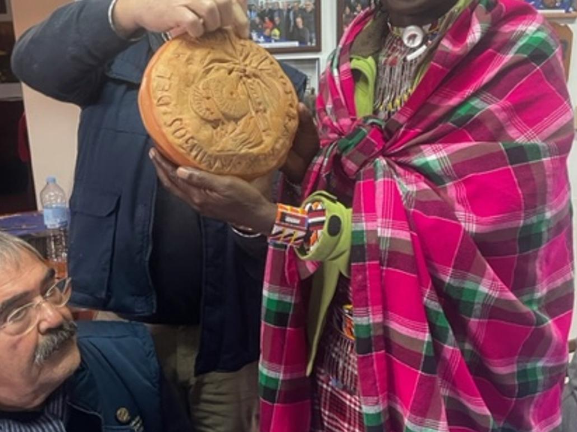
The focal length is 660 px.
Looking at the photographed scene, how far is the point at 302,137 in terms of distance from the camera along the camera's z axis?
1008 mm

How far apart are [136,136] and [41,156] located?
1.46m

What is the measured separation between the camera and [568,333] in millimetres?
985

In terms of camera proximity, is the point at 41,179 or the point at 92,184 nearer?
the point at 92,184

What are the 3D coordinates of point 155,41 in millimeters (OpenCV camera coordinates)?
(-224, -293, 1113)

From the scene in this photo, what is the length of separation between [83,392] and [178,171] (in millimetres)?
456

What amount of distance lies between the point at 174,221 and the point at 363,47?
425mm

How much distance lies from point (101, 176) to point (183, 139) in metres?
0.38

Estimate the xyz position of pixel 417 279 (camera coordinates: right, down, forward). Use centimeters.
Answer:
(16, 8, 84)

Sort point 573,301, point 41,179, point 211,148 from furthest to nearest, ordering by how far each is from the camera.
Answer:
point 41,179, point 573,301, point 211,148

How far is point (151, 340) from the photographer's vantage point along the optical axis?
3.85ft

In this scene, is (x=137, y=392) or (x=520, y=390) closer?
(x=520, y=390)

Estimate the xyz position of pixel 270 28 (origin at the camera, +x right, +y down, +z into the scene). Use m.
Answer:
(-0.05, -0.49, 1.72)

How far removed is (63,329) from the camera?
0.99m

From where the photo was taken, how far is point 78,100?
3.68ft

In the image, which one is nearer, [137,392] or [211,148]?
[211,148]

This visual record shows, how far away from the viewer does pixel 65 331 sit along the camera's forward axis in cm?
99

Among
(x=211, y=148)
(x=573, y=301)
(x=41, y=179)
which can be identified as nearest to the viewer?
(x=211, y=148)

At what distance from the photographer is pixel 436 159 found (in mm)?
854

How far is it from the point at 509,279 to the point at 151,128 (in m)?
0.50

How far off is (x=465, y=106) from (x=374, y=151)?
132 millimetres

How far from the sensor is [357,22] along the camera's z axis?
1067 mm

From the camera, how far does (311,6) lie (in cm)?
173
